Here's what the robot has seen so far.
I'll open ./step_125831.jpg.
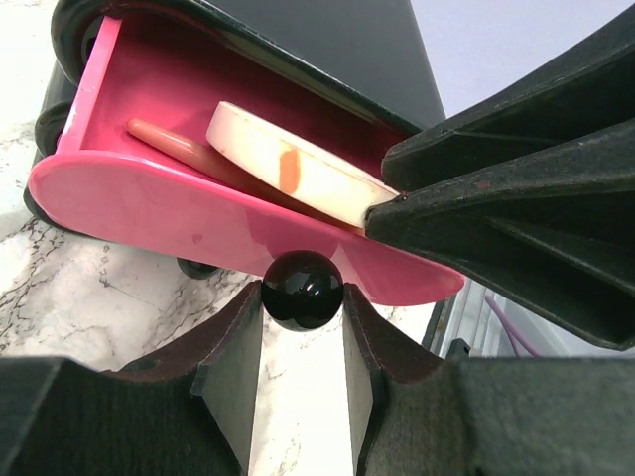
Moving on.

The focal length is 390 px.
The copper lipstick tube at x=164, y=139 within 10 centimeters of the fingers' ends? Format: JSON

{"estimate": true}

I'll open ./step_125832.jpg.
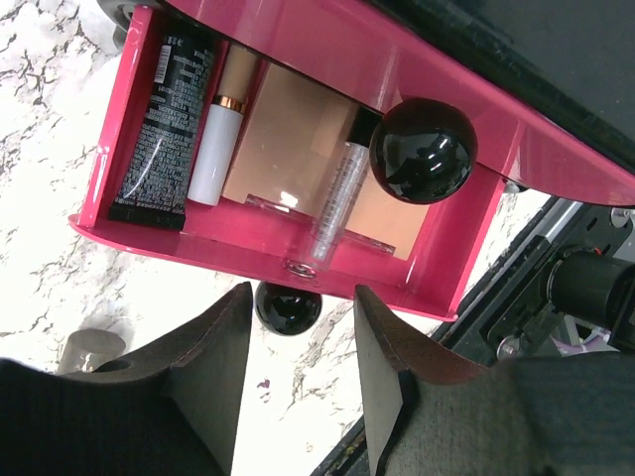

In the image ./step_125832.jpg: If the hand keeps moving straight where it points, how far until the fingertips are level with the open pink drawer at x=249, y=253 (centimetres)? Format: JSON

{"estimate_cm": 2.9}

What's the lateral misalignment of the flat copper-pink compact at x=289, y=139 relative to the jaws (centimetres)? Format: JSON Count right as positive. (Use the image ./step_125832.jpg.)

{"right_cm": -0.7}

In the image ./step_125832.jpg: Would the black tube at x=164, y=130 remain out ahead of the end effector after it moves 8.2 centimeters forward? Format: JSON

{"estimate": false}

